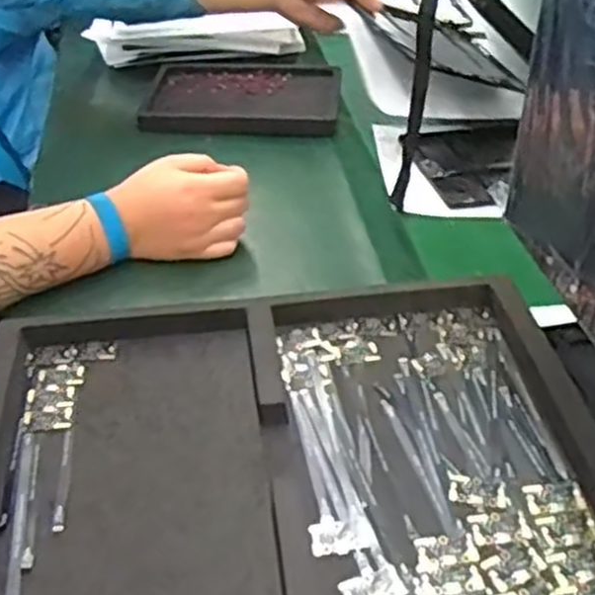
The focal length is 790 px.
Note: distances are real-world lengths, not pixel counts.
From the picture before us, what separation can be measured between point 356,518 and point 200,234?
0.316m

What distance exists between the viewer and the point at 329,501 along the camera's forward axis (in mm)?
542

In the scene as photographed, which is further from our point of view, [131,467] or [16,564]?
[131,467]

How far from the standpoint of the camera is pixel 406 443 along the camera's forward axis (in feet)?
1.912

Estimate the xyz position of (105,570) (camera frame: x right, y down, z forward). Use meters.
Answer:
(-0.122, 0.172, 0.503)

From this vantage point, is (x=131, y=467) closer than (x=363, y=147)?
Yes

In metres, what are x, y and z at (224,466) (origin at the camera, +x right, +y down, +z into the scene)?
(-0.053, 0.119, 0.568)

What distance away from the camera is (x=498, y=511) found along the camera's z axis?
539 millimetres

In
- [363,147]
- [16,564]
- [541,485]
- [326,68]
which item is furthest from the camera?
[326,68]

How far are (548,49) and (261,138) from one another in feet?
1.712

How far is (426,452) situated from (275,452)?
10.7cm

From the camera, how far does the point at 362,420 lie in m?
0.598

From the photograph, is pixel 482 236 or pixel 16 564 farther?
pixel 482 236

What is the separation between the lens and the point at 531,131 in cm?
49.0

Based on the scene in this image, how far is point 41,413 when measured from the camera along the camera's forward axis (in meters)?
0.589

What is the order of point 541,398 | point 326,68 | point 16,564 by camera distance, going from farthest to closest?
point 326,68
point 541,398
point 16,564

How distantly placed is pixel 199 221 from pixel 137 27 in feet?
1.375

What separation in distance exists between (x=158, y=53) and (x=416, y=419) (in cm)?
67.5

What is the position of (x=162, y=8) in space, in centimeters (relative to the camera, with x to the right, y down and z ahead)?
(-16.3, -35.0, 91.5)

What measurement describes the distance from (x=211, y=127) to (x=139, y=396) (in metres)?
0.443

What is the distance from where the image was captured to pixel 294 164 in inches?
34.54

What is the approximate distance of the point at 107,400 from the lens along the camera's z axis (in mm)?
607

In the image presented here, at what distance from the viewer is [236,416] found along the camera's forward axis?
0.596m
